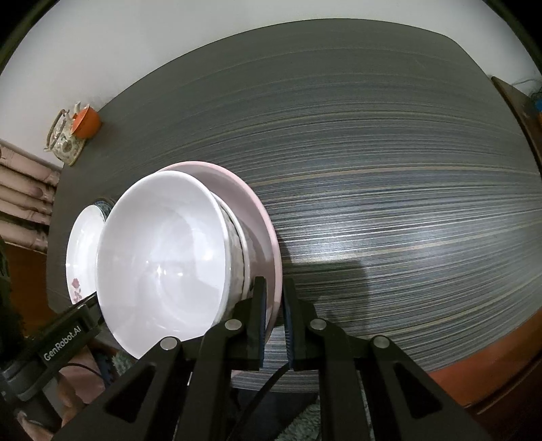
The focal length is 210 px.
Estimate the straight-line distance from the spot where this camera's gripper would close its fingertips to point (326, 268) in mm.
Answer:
62

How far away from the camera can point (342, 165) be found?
18.4 centimetres

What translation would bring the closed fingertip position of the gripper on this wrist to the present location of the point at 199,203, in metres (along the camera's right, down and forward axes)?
(-0.049, -0.054, 0.004)

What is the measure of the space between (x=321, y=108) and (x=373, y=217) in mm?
136

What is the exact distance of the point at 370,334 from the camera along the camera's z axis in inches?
5.90

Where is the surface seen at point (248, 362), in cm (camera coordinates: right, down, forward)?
(-0.8, 4.8, 6.5)

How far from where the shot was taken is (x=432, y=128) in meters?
0.17

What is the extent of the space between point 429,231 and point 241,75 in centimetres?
31.5

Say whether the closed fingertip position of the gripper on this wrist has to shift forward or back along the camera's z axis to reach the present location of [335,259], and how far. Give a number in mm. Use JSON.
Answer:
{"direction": "forward", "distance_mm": 41}

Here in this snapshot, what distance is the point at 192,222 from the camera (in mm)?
147

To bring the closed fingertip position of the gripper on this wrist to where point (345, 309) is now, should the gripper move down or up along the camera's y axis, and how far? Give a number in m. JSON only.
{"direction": "down", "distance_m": 0.031}

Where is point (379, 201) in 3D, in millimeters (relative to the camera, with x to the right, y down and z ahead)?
(98, -26, 170)

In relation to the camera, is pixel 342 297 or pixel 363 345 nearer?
pixel 363 345

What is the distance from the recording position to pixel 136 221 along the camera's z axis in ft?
0.46

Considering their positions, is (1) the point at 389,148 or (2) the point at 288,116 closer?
(1) the point at 389,148

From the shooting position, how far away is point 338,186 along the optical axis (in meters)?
0.18

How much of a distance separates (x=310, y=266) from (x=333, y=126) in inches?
5.77

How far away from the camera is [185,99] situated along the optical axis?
264 mm

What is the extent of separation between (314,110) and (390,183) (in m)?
0.12

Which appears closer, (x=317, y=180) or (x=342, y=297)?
(x=342, y=297)

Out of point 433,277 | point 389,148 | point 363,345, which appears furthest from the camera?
point 389,148

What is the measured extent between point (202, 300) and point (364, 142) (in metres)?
0.21

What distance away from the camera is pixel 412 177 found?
0.17 meters

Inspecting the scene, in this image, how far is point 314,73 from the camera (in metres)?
0.22

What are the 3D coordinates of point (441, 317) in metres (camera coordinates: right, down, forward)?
(0.160, 0.082, 0.135)

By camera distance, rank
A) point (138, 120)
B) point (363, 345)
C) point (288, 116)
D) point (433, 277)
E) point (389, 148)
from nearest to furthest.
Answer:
1. point (363, 345)
2. point (433, 277)
3. point (389, 148)
4. point (288, 116)
5. point (138, 120)

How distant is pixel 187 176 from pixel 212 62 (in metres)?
0.32
